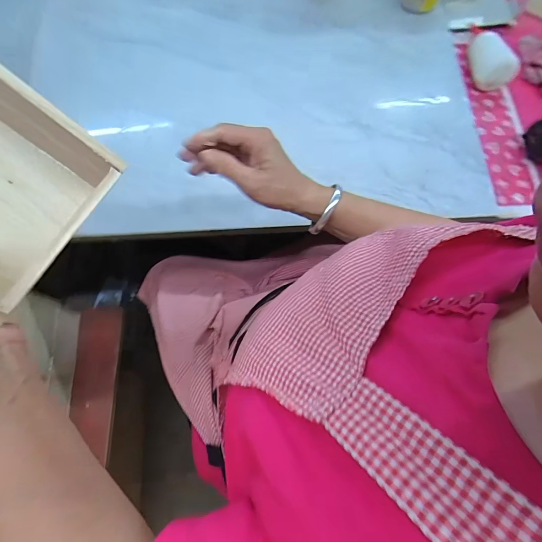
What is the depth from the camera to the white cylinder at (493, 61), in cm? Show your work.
Edge pixels: (488, 30), (488, 91)
True span parallel to the image plane ≈ 11.1 cm
Apparent span = 91 - 30 = 61 px
Focal length ≈ 340 px
Distance from the camera = focal length × true span / apparent span = 340 × 11.1 / 61 = 61.9 cm
